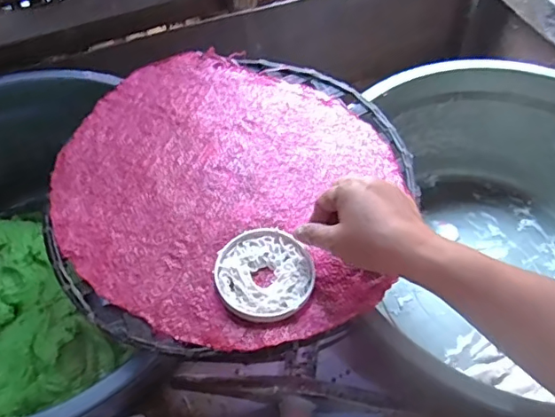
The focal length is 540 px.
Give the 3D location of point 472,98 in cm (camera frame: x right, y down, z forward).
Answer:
(24.0, -13.4, 65.7)

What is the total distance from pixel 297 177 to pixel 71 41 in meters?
0.393

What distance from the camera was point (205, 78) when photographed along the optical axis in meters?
0.617

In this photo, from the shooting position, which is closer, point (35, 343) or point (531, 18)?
point (35, 343)

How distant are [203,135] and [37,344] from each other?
0.281 m

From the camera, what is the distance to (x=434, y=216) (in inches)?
28.49

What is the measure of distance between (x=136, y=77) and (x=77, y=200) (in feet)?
0.577

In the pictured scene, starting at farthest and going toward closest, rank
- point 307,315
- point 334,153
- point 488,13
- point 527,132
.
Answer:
1. point 488,13
2. point 527,132
3. point 334,153
4. point 307,315

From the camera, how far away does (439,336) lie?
0.617 meters

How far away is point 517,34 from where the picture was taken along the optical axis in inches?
30.97

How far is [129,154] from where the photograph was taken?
0.553m

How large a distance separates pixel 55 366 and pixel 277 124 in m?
0.343

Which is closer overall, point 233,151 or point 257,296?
point 257,296

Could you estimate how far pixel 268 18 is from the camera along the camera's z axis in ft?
2.430

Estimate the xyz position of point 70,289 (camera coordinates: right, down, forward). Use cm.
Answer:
(-17.7, 6.9, 45.7)

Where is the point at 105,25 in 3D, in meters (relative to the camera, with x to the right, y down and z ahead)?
(-0.233, -0.248, 0.726)

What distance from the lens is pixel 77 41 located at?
2.363 feet

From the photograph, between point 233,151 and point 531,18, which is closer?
point 233,151

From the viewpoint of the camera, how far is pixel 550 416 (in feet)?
1.336

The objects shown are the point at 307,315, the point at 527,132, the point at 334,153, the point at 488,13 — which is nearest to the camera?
the point at 307,315

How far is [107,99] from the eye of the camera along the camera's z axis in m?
0.593

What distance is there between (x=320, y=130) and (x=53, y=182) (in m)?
0.278

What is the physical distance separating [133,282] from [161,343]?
0.064 metres
